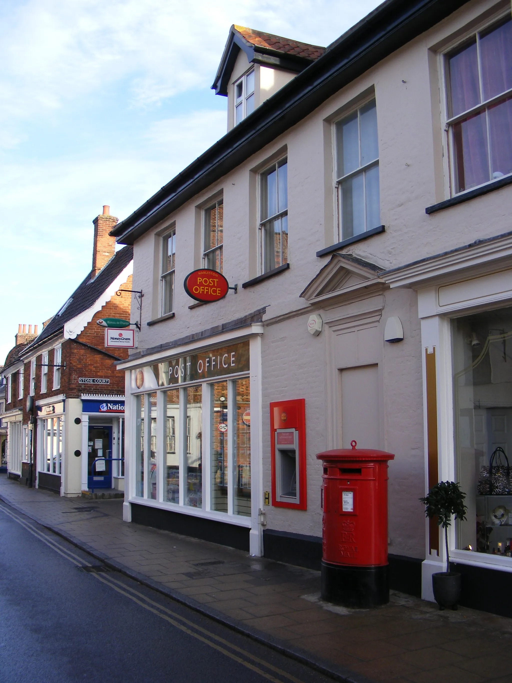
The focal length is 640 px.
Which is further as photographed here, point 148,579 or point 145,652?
point 148,579

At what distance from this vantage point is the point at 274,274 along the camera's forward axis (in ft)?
34.2

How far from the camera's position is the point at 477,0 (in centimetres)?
700

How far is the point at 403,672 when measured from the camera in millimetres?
4910

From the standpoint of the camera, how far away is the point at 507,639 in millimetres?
5539

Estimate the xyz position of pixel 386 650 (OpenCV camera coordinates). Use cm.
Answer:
(109, 259, 539)

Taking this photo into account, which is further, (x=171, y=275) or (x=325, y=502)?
(x=171, y=275)

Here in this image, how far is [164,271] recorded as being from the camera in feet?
49.2

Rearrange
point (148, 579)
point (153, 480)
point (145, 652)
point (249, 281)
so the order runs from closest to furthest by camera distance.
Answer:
point (145, 652), point (148, 579), point (249, 281), point (153, 480)

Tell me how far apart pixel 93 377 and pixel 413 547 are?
57.6 ft

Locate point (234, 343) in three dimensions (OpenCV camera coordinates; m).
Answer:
(-0.39, 0.04, 11.41)

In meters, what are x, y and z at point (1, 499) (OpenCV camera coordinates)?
(-8.86, 5.51, 22.39)

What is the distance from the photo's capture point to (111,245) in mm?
28094

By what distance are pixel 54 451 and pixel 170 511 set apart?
43.8ft

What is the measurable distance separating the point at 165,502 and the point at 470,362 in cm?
852

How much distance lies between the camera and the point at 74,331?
896 inches

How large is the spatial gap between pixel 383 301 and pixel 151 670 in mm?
4899

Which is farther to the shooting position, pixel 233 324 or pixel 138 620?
pixel 233 324

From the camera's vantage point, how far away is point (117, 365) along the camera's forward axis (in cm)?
1652

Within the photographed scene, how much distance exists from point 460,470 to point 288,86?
20.0 ft

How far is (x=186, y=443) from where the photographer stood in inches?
516

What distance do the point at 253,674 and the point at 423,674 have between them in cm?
131

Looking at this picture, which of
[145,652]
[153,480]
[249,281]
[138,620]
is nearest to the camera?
[145,652]
